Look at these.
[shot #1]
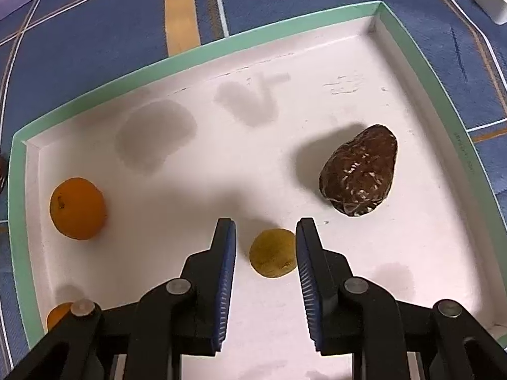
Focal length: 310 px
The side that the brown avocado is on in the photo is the right.
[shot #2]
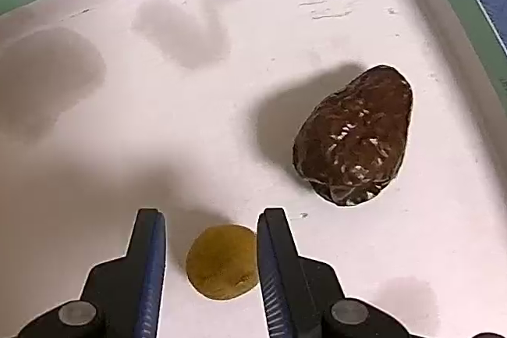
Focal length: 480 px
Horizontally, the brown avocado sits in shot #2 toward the right.
